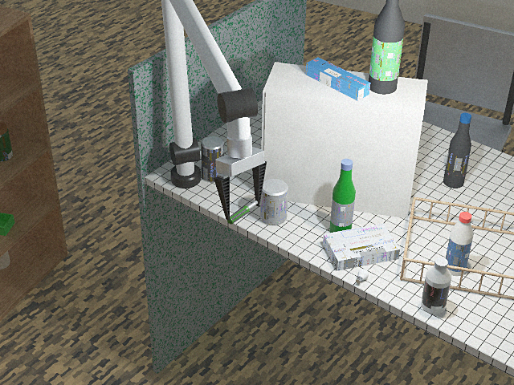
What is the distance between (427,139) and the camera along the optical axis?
8.988 ft

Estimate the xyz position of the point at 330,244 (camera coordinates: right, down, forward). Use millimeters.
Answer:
(192, 135, 2282)

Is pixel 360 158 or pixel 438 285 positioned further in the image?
pixel 360 158

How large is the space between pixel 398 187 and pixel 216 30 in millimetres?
710

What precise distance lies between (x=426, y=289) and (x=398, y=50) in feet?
1.99

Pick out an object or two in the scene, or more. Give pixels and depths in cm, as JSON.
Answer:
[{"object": "bottle", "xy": [458, 154], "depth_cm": 246.9}, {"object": "can", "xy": [274, 202], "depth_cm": 234.2}]

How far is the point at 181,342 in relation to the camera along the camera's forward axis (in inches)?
123.22

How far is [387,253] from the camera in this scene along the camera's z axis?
2.27 meters

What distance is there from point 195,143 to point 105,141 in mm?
1843

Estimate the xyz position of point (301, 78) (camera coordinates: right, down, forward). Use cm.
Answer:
(11.9, -30.7, 234.5)

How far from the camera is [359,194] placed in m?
2.41

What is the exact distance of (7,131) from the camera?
3.11 meters

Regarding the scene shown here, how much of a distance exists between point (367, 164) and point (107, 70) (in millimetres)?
2733

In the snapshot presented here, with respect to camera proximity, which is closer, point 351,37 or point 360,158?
point 360,158

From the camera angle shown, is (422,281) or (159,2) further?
(159,2)

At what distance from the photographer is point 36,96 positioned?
3.11 meters

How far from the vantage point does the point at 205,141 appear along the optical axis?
2497 mm

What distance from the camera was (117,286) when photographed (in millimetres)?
3428
